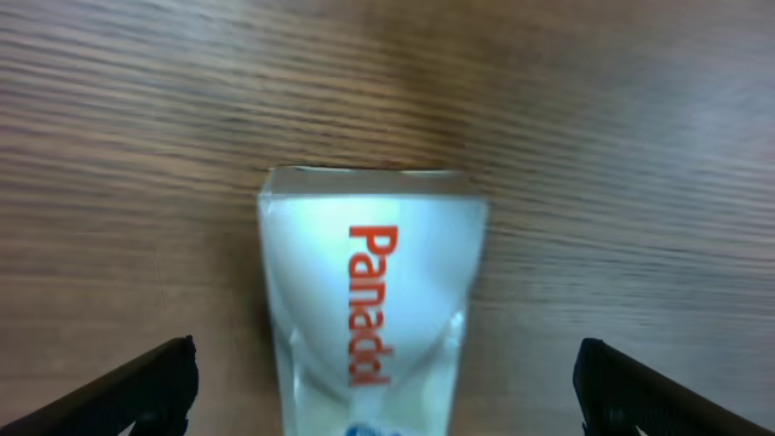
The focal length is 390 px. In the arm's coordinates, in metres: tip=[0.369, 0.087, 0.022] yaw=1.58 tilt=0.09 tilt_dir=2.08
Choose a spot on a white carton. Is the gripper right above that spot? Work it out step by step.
White carton: pixel (372, 234)
Spot straight below the gripper: (383, 344)
Error right in the image ≈ -0.003 m
Error up in the image ≈ 0.031 m
Image right, in the arm's axes = (cos(yaw), sin(yaw)) = (cos(1.58), sin(1.58)) = (-0.009, 1.000)
Image up, in the arm's axes = (-sin(yaw), cos(yaw)) = (-1.000, -0.009)
Move = error right * image right + error up * image up = -0.003 * (-0.009, 1.000) + 0.031 * (-1.000, -0.009) = (-0.031, -0.003) m
Goal = tip + move = (0.369, 0.087) + (-0.031, -0.003) = (0.338, 0.084) m
Length of the move = sqrt((-0.031)^2 + (-0.003)^2) = 0.031 m
Lined up (within 0.02 m)? 0.031 >= 0.02, so no
